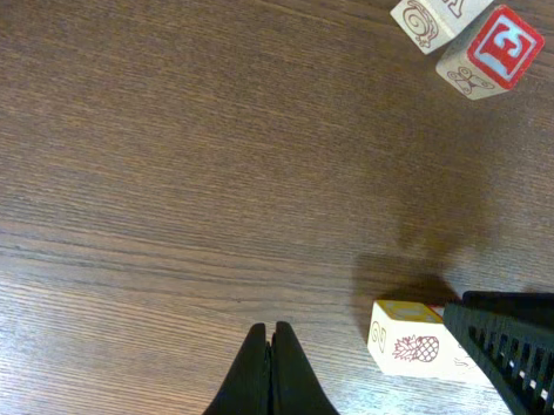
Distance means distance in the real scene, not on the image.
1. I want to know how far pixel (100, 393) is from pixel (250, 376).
19.9 centimeters.
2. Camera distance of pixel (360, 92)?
20.9 centimeters.
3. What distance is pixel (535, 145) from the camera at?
22.0 centimeters.
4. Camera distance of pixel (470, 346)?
18.0 centimeters.
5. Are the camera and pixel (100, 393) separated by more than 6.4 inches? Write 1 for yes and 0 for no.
1
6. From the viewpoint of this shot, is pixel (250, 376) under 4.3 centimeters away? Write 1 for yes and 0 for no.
0
